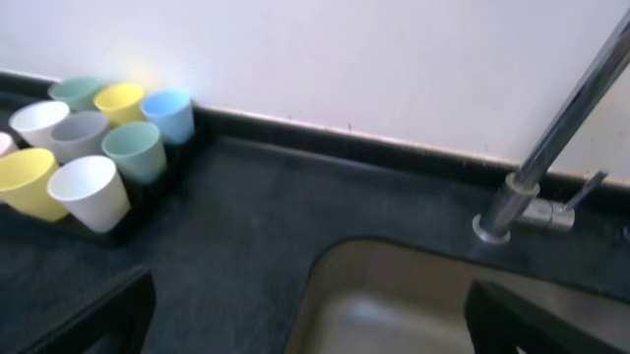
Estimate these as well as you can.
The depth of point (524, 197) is 36.9 centimetres.
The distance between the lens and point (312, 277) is 39.8 centimetres.
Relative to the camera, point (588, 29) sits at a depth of 33.5 centimetres.
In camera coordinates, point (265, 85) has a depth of 48.9 centimetres.
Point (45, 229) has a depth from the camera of 43.1 centimetres.
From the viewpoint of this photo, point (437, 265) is 42.9 centimetres away.
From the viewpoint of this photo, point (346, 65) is 43.1 centimetres away.
